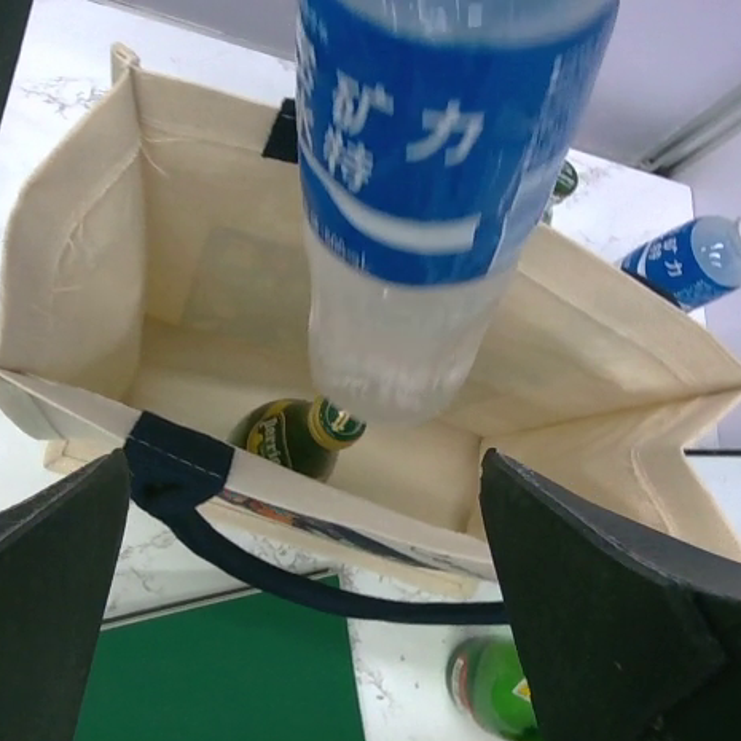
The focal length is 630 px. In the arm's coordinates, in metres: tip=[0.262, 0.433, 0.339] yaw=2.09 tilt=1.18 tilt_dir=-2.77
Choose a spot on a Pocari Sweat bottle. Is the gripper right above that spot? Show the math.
Pocari Sweat bottle: at (439, 107)
Spot straight below the gripper: (233, 504)
Error right in the image ≈ 0.008 m
Error up in the image ≈ 0.059 m
Image right, in the arm's axes = (cos(yaw), sin(yaw)) = (cos(2.09), sin(2.09)) = (-0.496, 0.868)
Image up, in the arm's axes = (-sin(yaw), cos(yaw)) = (-0.868, -0.496)
Move = error right × image right + error up × image up = 0.008 × (-0.496, 0.868) + 0.059 × (-0.868, -0.496) = (-0.055, -0.022) m
Goal = tip + move = (0.262, 0.433) + (-0.055, -0.022) = (0.207, 0.411) m
Length of the move = √((-0.055)² + (-0.022)²) = 0.059 m
Lined up (within 0.02 m)? 0.059 ≥ 0.02, so no
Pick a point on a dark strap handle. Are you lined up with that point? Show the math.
Dark strap handle: at (180, 466)
Spot straight below the gripper: (233, 504)
Error right in the image ≈ -0.019 m
Error up in the image ≈ 0.012 m
Image right, in the arm's axes = (cos(yaw), sin(yaw)) = (cos(2.09), sin(2.09)) = (-0.496, 0.868)
Image up, in the arm's axes = (-sin(yaw), cos(yaw)) = (-0.868, -0.496)
Move = error right × image right + error up × image up = -0.019 × (-0.496, 0.868) + 0.012 × (-0.868, -0.496) = (-0.001, -0.022) m
Goal = tip + move = (0.262, 0.433) + (-0.001, -0.022) = (0.261, 0.411) m
Length of the move = √((-0.001)² + (-0.022)²) = 0.022 m
Lined up (within 0.02 m)? 0.022 ≥ 0.02, so no
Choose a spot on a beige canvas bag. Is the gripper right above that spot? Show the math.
Beige canvas bag: at (560, 399)
Spot straight below the gripper: (233, 504)
Error right in the image ≈ 0.228 m
Error up in the image ≈ 0.080 m
Image right, in the arm's axes = (cos(yaw), sin(yaw)) = (cos(2.09), sin(2.09)) = (-0.496, 0.868)
Image up, in the arm's axes = (-sin(yaw), cos(yaw)) = (-0.868, -0.496)
Move = error right × image right + error up × image up = 0.228 × (-0.496, 0.868) + 0.080 × (-0.868, -0.496) = (-0.183, 0.158) m
Goal = tip + move = (0.262, 0.433) + (-0.183, 0.158) = (0.079, 0.591) m
Length of the move = √((-0.183)² + 0.158²) = 0.242 m
Lined up (within 0.02 m)? 0.242 ≥ 0.02, so no
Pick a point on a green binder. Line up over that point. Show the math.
Green binder: at (241, 678)
Spot straight below the gripper: (233, 504)
Error right in the image ≈ 0.056 m
Error up in the image ≈ -0.090 m
Image right, in the arm's axes = (cos(yaw), sin(yaw)) = (cos(2.09), sin(2.09)) = (-0.496, 0.868)
Image up, in the arm's axes = (-sin(yaw), cos(yaw)) = (-0.868, -0.496)
Move = error right × image right + error up × image up = 0.056 × (-0.496, 0.868) + (-0.090) × (-0.868, -0.496) = (0.050, 0.093) m
Goal = tip + move = (0.262, 0.433) + (0.050, 0.093) = (0.312, 0.526) m
Length of the move = √(0.050² + 0.093²) = 0.106 m
Already lined up (within 0.02 m)? 0.106 ≥ 0.02, so no
